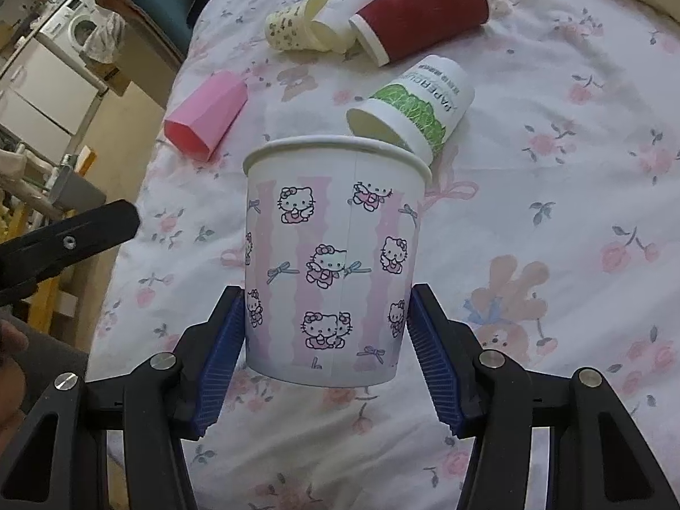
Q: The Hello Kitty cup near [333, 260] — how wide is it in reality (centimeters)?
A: 5.2 cm or so.
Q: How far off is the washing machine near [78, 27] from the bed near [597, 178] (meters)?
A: Looks like 3.116 m.
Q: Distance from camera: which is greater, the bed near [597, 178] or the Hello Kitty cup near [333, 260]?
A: The bed, by depth.
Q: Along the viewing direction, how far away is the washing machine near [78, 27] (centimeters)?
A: Close to 199.1 cm.
